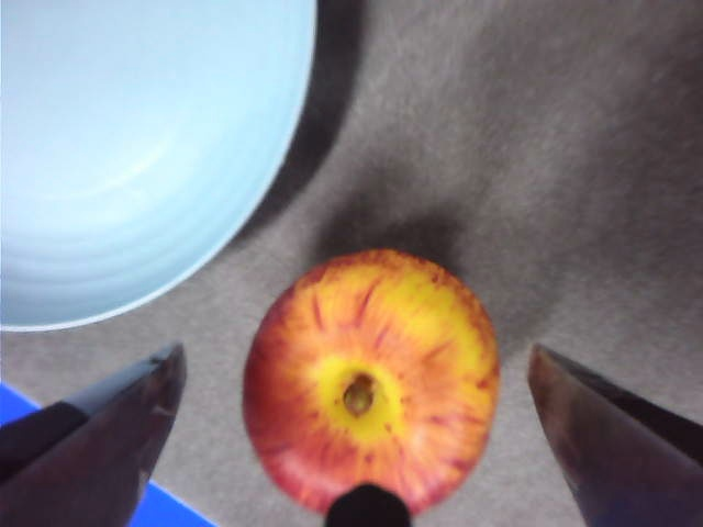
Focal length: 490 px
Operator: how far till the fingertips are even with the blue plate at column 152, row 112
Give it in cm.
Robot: Approx. 6.1 centimeters
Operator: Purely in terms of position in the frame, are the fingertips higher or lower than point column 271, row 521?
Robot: Higher
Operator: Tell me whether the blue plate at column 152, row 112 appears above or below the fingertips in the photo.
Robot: Above
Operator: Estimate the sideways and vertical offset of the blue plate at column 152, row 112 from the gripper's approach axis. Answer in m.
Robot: Left by 0.071 meters; up by 0.059 meters
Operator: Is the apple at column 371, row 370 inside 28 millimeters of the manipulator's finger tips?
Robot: Yes
